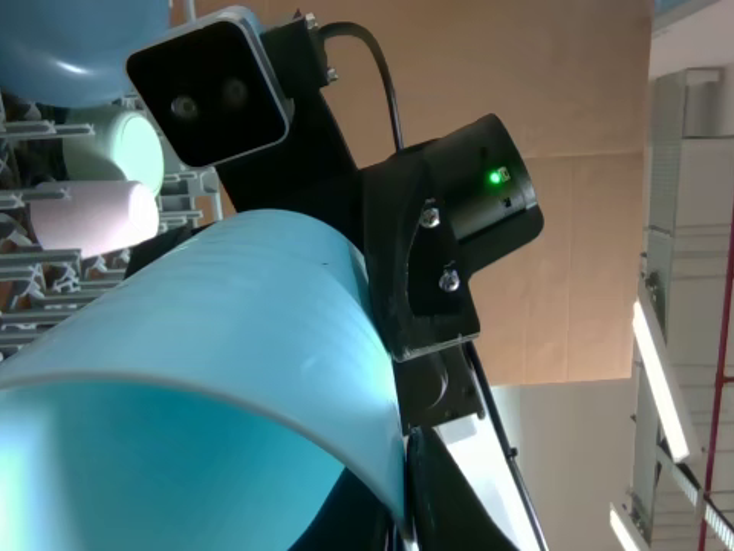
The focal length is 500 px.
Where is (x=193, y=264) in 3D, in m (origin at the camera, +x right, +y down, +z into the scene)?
(-0.029, -0.002, 0.087)

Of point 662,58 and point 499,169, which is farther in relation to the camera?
point 662,58

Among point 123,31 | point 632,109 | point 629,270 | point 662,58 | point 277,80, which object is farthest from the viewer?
point 662,58

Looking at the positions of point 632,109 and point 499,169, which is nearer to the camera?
point 499,169

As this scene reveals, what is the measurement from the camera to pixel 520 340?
886 millimetres

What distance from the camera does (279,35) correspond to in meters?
0.171

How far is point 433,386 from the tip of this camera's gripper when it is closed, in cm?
17.1

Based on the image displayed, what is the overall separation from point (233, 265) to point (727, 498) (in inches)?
160.73

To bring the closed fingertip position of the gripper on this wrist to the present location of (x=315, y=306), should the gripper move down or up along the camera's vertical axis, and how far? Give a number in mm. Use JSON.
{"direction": "up", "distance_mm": 28}

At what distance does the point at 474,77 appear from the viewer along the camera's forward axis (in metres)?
0.765

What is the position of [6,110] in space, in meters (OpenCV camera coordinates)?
(-0.324, -0.149, 0.468)

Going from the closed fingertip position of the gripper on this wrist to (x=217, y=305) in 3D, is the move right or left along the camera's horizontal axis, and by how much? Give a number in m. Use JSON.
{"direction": "left", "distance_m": 0.027}

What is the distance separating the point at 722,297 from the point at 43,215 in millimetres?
3399

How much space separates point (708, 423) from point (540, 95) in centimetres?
317.9

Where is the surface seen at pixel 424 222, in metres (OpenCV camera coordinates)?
(0.019, -0.018, 0.165)

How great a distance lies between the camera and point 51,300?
508 mm

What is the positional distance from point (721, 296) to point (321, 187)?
3.408m

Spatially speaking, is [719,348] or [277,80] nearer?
[277,80]

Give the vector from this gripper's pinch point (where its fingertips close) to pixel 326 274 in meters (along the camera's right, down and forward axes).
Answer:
(-0.014, -0.034, 0.010)

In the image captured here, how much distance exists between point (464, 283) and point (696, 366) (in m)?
3.478

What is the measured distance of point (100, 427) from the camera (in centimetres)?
10.0

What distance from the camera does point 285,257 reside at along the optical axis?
102 mm

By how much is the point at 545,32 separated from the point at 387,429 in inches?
32.03

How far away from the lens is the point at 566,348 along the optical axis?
34.65 inches

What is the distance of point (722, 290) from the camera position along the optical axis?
281.5 centimetres

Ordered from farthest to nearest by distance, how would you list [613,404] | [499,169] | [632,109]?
[613,404], [632,109], [499,169]

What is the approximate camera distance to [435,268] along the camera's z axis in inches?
6.61
